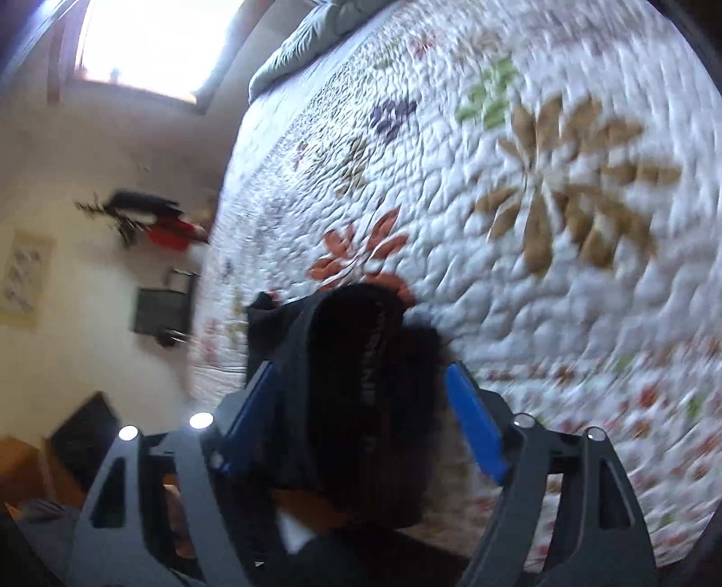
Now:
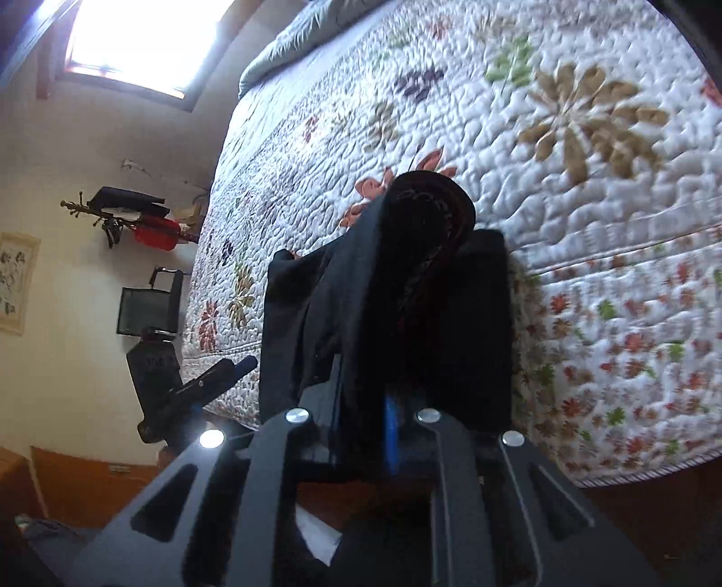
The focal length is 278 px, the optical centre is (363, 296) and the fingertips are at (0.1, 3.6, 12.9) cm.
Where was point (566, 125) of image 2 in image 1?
[536, 188]
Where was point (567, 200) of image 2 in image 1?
[517, 295]
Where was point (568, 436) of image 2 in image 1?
[477, 525]
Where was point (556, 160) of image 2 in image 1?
[514, 240]
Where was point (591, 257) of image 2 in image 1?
[536, 361]
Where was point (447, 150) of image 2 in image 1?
[403, 211]
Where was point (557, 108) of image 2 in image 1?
[530, 162]
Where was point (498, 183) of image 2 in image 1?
[445, 263]
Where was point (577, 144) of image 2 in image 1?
[545, 219]
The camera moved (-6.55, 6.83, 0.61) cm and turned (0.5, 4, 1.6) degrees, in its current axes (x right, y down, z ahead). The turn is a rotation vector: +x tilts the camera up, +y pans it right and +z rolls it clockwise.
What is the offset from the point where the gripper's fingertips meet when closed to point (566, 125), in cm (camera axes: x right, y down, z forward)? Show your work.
In image 1: (536, 188)
Lens distortion: too large to triangulate
Depth ~ 14.8 cm
Right of the camera ~ 16.8 cm
Down from the camera ~ -14.0 cm
Offset = (right, down, depth) - fingertips = (16.8, -14.0, 14.8) - (0.1, 3.6, 12.9) = (16.7, -17.6, 1.9) cm
Between the fingers? no
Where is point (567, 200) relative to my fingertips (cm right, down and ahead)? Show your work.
In image 1: (517, 295)
Lens distortion: too large to triangulate
Depth ~ 15.2 cm
Right of the camera ~ 14.9 cm
Down from the camera ~ -6.9 cm
Offset = (right, down, depth) - fingertips = (14.9, -6.9, 15.2) - (0.1, 3.6, 12.9) = (14.8, -10.5, 2.3) cm
Between the fingers? no
